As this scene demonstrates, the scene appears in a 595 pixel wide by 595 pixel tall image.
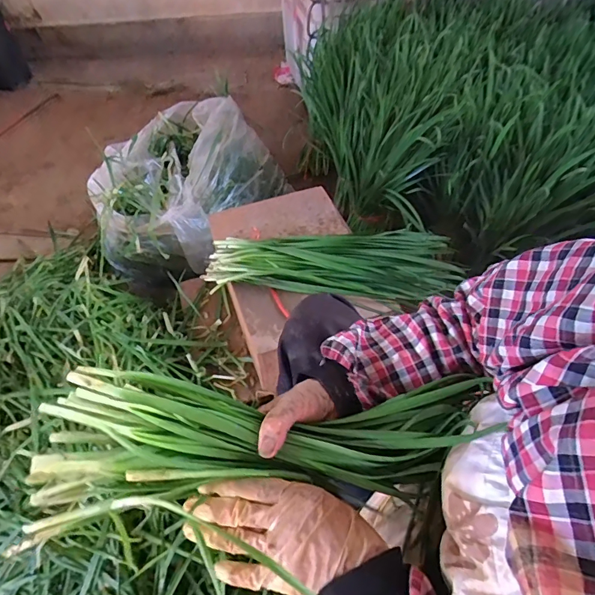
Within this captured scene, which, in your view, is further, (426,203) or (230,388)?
(426,203)

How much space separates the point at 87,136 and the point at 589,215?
4.912 feet

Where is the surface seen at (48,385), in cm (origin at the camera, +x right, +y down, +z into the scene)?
(-43.6, 15.3, 73.9)

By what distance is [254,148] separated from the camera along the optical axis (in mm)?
1177

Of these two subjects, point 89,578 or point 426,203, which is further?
point 426,203

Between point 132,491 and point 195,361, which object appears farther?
point 195,361

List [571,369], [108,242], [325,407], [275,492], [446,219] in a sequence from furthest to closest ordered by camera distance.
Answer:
[446,219], [108,242], [325,407], [275,492], [571,369]

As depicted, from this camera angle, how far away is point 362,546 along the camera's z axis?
1.018 ft

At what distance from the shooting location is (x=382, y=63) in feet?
3.33

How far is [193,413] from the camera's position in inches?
13.84

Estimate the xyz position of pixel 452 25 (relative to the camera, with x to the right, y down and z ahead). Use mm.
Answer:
(327, -574, 893)

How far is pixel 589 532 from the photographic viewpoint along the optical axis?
0.678ft

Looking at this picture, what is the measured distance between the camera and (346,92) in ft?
3.44

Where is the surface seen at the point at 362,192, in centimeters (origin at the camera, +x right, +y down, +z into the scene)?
(16.4, -26.4, 106.0)

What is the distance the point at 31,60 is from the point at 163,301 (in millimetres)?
1497

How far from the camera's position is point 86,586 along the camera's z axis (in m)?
0.66

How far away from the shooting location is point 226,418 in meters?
0.36

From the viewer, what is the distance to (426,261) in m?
0.79

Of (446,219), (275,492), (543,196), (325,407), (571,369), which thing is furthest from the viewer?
(446,219)

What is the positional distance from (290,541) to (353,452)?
0.08 metres

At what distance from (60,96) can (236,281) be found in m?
1.37

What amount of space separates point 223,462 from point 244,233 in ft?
1.89

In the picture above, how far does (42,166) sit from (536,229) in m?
1.46
